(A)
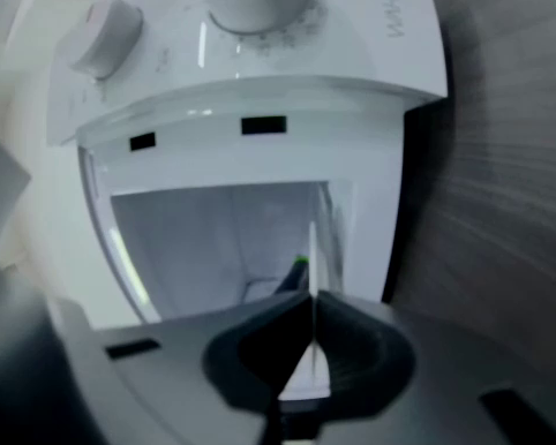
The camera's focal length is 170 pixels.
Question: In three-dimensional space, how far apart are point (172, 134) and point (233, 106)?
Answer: The distance is about 43 millimetres.

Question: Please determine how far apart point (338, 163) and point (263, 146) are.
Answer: 44 millimetres

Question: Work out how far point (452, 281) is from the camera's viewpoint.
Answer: About 61 millimetres from the camera.

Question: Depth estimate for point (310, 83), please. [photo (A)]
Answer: It's about 58 millimetres away.

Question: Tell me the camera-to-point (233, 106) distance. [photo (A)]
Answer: I'd say 81 millimetres.

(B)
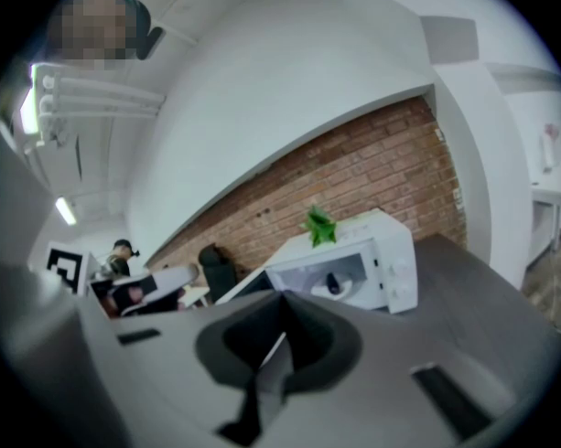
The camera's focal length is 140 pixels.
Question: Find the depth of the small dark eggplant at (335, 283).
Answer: Somewhere near 440 millimetres.

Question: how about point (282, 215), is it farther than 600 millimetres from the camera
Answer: yes

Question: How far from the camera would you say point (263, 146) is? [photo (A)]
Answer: Depth: 93 millimetres.

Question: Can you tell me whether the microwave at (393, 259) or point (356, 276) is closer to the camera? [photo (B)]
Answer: The microwave at (393, 259) is the nearer one.

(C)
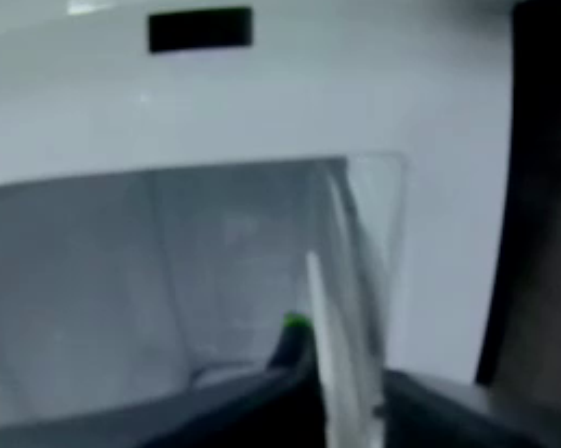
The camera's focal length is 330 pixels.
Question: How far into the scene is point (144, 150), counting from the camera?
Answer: I'd say 81 millimetres.

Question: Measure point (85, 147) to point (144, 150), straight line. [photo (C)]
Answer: approx 15 millimetres

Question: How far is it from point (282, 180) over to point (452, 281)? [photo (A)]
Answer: 112 millimetres

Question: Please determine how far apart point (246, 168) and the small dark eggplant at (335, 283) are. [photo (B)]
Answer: Just about 670 millimetres.

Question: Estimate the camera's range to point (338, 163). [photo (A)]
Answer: 92 millimetres, roughly.

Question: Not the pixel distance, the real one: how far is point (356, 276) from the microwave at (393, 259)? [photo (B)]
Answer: It comes to 253 millimetres.

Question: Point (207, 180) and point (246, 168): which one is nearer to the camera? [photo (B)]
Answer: Point (246, 168), I think.

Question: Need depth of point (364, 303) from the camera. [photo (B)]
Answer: Point (364, 303) sits about 345 millimetres away.

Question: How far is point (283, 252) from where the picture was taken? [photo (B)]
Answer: 503 millimetres.

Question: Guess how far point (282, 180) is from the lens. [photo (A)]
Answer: Roughly 99 millimetres.

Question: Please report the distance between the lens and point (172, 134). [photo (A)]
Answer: 93 millimetres.

